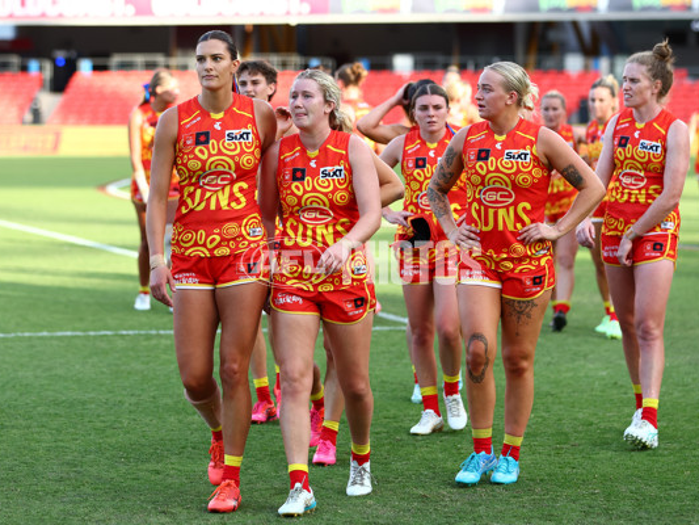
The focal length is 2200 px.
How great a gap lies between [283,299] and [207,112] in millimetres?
910

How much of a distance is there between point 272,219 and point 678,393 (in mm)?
4934

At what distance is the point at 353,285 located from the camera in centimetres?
996

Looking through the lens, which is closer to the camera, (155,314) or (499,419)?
(499,419)

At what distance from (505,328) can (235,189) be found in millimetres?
1687

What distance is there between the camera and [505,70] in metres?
10.5

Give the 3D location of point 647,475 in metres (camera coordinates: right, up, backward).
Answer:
(1.48, -1.06, -10.94)

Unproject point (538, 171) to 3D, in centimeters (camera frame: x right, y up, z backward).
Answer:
(90, 43, -1049)

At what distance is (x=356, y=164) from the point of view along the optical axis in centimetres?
994

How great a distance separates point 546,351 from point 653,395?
208 inches

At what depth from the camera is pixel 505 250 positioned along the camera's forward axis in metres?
10.6

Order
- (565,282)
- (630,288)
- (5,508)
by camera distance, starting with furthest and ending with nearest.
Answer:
1. (565,282)
2. (630,288)
3. (5,508)

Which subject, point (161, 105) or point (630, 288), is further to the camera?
point (161, 105)

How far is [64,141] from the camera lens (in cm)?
7444

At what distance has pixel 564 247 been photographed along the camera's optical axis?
19.5 metres

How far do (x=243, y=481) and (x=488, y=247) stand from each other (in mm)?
1695

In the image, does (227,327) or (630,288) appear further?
(630,288)

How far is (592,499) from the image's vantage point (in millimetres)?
10204

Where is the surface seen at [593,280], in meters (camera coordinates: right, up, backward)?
(2.76, -0.20, -24.89)

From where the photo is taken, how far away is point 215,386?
10.5 meters

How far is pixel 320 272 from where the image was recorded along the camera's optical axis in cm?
968

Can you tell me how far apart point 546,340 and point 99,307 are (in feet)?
17.0

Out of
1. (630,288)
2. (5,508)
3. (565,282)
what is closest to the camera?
(5,508)
